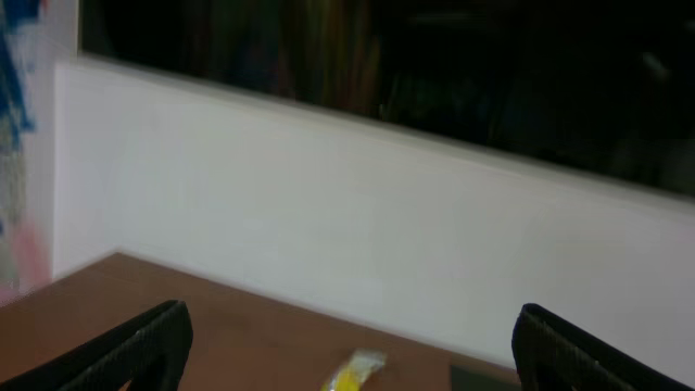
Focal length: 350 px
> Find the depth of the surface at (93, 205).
The estimated depth of the surface at (93, 205) from the camera is 0.792 metres.
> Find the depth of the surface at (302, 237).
The estimated depth of the surface at (302, 237) from the camera is 0.724 metres.
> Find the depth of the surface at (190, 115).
The estimated depth of the surface at (190, 115) from the camera is 0.710 metres.
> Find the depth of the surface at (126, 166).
The estimated depth of the surface at (126, 166) from the camera is 0.758 metres.
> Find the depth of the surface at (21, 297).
The estimated depth of the surface at (21, 297) from the camera is 0.573 metres.
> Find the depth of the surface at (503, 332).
The estimated depth of the surface at (503, 332) from the camera is 0.693 metres.
